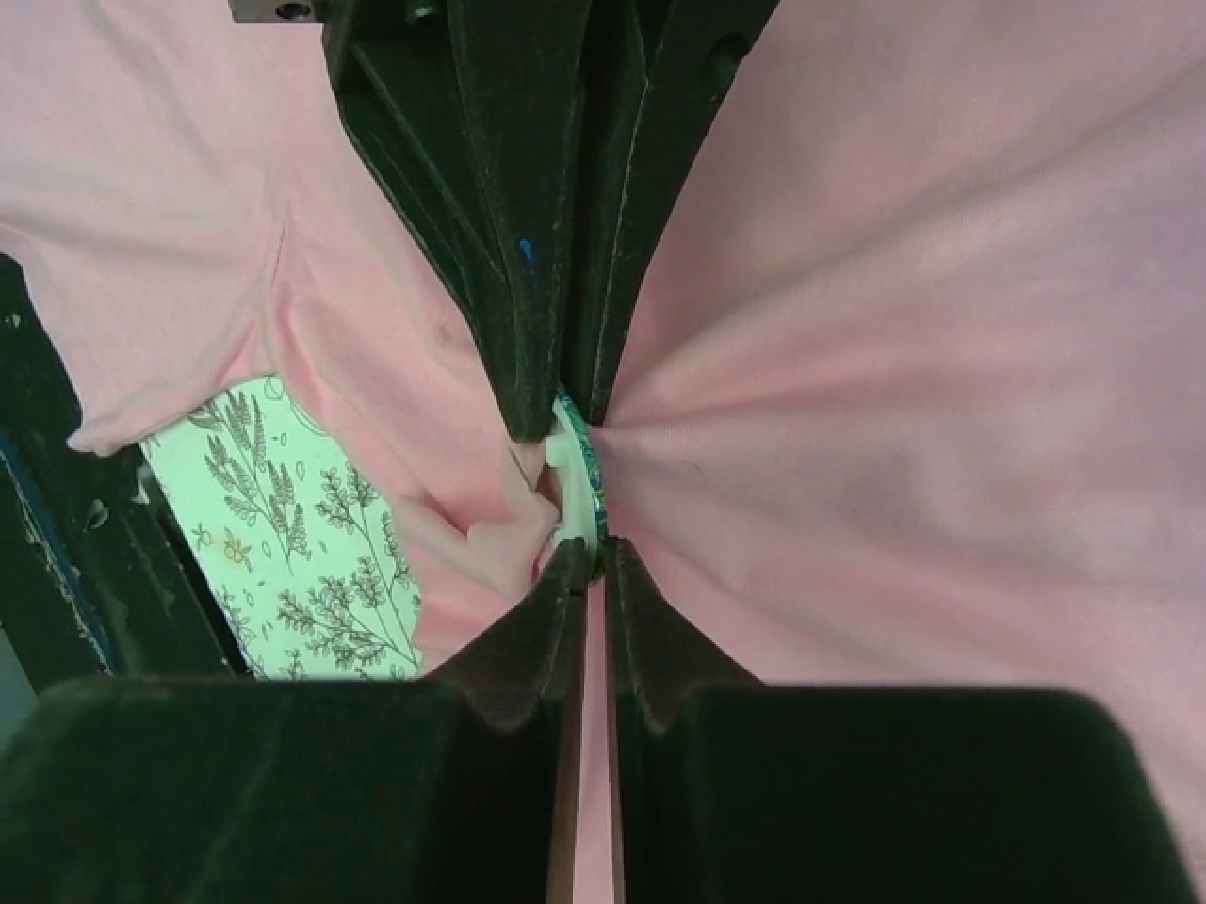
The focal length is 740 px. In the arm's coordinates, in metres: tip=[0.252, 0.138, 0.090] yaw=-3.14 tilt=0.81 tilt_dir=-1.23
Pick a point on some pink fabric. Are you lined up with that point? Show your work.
Pink fabric: at (901, 441)
Spot straight below the gripper: (659, 513)
Error right in the image ≈ 0.059 m
Error up in the image ≈ 0.020 m
Image right, in the arm's axes = (cos(yaw), sin(yaw)) = (cos(-3.14), sin(-3.14)) = (-1.000, -0.002)
Image up, in the arm's axes = (-sin(yaw), cos(yaw)) = (0.002, -1.000)
Move = error right × image right + error up × image up = 0.059 × (-1.000, -0.002) + 0.020 × (0.002, -1.000) = (-0.059, -0.020) m
Target = tip + move = (0.252, 0.138) + (-0.059, -0.020) = (0.193, 0.118) m
Distance to move = √((-0.059)² + (-0.020)²) = 0.062 m
Lined up (within 0.02 m)? 0.062 ≥ 0.02, so no
